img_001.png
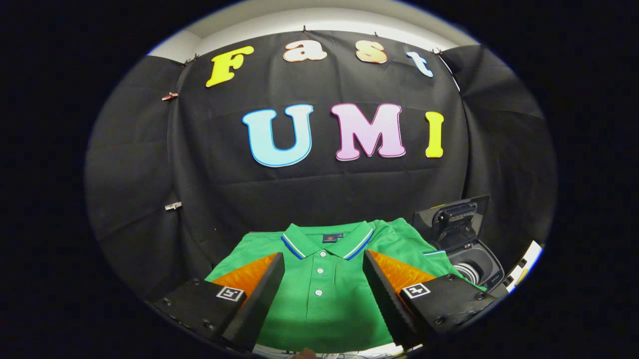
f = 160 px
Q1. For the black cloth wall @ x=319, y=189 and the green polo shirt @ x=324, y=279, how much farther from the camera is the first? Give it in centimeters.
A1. 57.3

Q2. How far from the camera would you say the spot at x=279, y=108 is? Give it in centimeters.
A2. 62.8

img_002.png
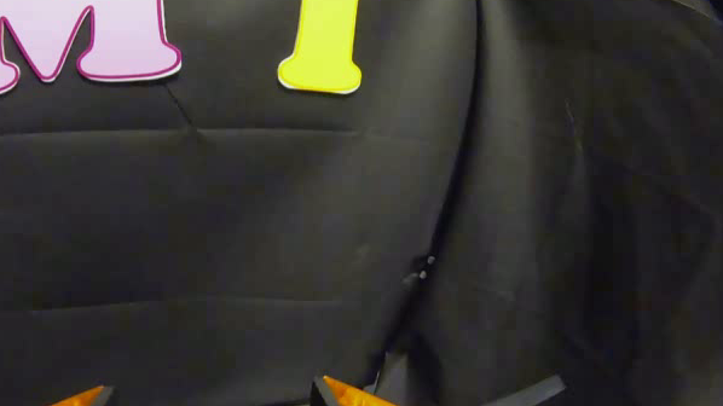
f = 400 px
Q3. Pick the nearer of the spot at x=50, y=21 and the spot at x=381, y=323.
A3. spot at x=50, y=21

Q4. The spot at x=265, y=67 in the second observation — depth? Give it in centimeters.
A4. 56.8

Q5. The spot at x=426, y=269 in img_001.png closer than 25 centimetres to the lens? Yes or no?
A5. Yes.

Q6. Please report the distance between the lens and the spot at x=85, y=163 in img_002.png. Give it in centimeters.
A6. 47.2

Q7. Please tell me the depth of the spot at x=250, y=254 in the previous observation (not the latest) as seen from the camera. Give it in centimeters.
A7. 24.5

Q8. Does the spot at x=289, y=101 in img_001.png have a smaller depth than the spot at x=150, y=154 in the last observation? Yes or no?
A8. No.

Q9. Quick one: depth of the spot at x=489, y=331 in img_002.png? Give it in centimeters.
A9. 79.1

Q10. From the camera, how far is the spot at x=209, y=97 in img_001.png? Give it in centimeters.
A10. 55.0

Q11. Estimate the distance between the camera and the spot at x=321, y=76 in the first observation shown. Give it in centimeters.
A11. 60.7

